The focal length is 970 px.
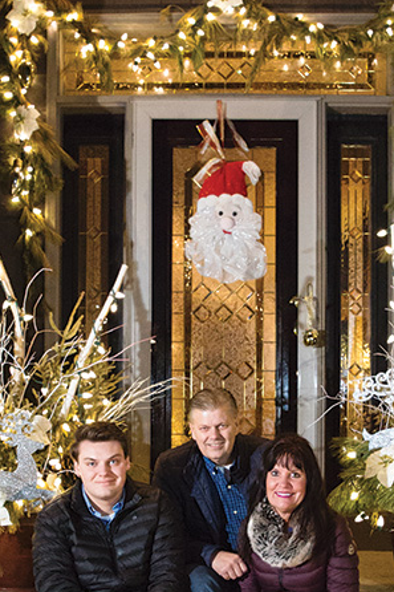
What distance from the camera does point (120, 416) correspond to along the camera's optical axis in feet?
12.3

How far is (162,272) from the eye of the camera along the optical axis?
5.00m

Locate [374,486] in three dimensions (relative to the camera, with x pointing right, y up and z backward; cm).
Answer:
(62, -66, -333)

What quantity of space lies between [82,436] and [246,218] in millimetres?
2224

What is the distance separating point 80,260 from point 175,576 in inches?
98.8

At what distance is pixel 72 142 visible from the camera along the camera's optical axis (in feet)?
16.8

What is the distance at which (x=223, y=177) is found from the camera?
4835 millimetres

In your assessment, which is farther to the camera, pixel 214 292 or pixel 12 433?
pixel 214 292

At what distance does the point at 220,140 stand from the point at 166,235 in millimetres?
560

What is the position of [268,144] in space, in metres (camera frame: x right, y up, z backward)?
(0.37, 0.78, -5.03)

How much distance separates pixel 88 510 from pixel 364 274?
2.57m

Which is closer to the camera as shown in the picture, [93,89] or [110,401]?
[110,401]

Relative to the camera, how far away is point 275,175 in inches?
198

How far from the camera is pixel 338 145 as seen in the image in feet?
16.6

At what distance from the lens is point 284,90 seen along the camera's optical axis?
501 cm

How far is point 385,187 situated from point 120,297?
153 centimetres

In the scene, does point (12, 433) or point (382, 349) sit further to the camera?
point (382, 349)

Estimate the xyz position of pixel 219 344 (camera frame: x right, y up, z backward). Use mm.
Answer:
(117, -251, -4989)

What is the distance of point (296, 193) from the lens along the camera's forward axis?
5.00 metres

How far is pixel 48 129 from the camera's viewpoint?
16.0 feet

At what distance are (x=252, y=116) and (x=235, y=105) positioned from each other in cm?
10
